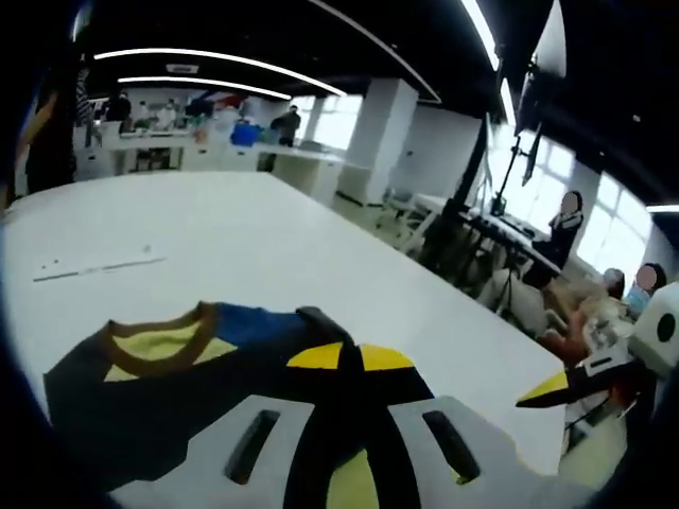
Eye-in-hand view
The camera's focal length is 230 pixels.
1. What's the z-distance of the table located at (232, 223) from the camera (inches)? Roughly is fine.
It's 16 in away.
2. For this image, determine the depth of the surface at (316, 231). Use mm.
I'd say 479 mm.
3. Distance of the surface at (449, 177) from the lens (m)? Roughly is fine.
About 3.91 m.
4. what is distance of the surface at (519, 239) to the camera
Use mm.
It's 398 mm away.
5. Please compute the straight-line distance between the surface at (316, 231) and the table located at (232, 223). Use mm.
Around 178 mm, point to point.
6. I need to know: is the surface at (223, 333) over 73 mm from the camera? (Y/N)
Y
